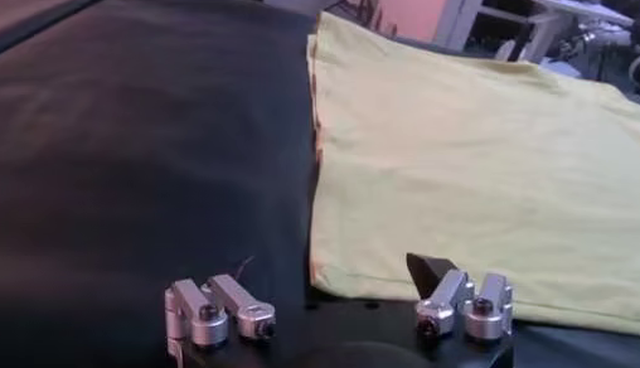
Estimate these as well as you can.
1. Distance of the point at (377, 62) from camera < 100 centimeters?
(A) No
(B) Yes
B
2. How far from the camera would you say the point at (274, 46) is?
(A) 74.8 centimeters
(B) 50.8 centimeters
B
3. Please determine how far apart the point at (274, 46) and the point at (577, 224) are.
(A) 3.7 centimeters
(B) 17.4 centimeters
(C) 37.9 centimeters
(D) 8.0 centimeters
C
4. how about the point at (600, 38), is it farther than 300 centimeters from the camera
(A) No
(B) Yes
A
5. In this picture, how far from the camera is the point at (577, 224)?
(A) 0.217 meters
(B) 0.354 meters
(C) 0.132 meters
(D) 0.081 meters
B
